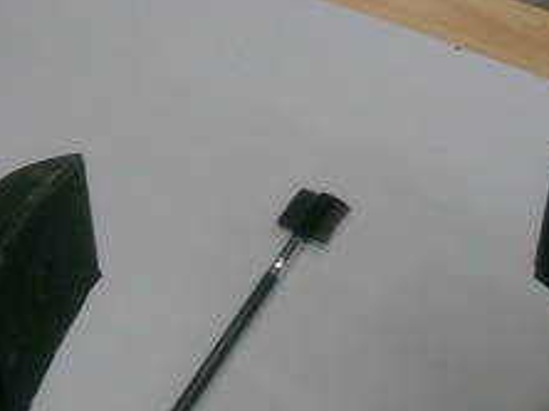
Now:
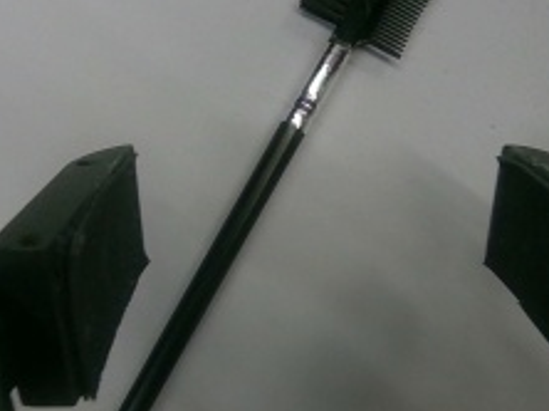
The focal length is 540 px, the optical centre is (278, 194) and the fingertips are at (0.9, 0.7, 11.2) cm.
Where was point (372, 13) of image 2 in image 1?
[312, 225]
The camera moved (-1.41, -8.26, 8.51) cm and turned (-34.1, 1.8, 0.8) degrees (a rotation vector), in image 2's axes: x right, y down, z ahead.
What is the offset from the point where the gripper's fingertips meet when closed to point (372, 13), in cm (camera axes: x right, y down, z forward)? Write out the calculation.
Same point in image 1: (312, 225)
Lens distortion: small
With the camera's turn undone = (312, 225) rotated by (34.1, -1.8, -0.8) degrees = (297, -128)
Disparity in y = -128 - 13 = -141 px
Pixels from centre = -128 - 194 = -322 px
Depth = (focal length * move down - pixels from centre * move ahead) / disparity = (540 * (-8.26) - (-322) * 8.51) / (-141) = (-4460.4 - (-2740.22)) / (-141) = -1720.18 / (-141) = 12.2 cm
Right of the camera = (x - centre x) * depth / focal length = (372 - 278) * 12.2 / 540 = 2.1 cm
Down from the camera = (y - centre y) * depth / focal length = (13 - 194) * 12.2 / 540 = -4.1 cm
Offset = (right, down, depth) - fingertips = (2.1, -4.1, 12.2) - (0.9, 0.7, 11.2) = (1.2, -4.8, 1.0) cm
Would the fingertips close on that exact spot? no
